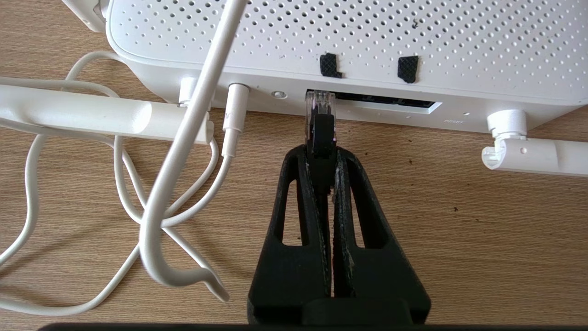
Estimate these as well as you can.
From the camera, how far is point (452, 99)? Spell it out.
Twelve centimetres.
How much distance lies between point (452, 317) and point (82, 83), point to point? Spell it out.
Nineteen centimetres.
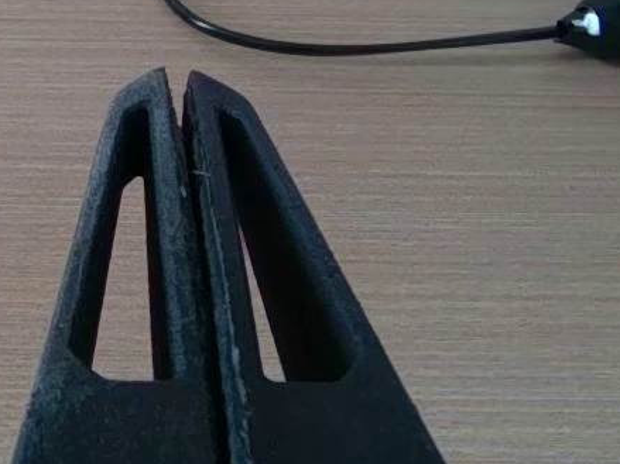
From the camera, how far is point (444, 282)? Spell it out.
Twenty-seven centimetres.
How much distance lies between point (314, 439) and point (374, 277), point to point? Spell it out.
Nineteen centimetres.
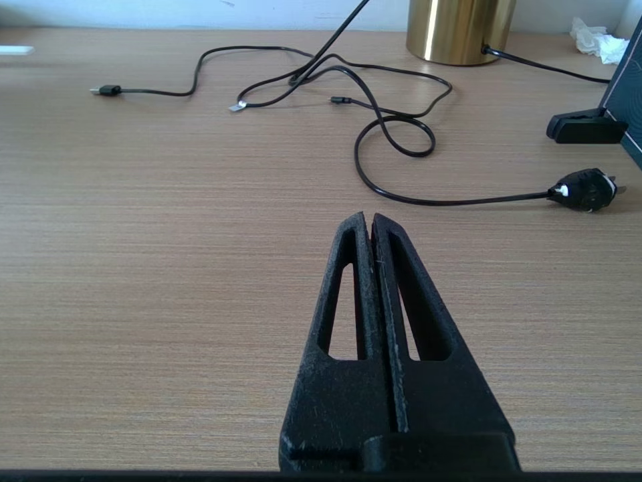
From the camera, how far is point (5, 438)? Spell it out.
Twenty-one centimetres.
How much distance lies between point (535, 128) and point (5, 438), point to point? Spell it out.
Forty-five centimetres.
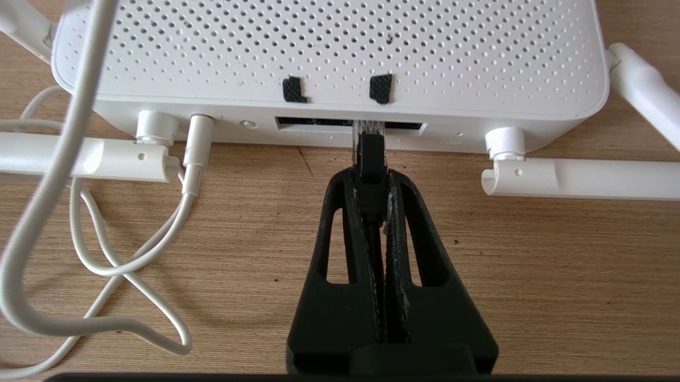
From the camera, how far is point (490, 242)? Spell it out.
Fourteen centimetres.
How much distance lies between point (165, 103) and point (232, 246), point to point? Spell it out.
Six centimetres.
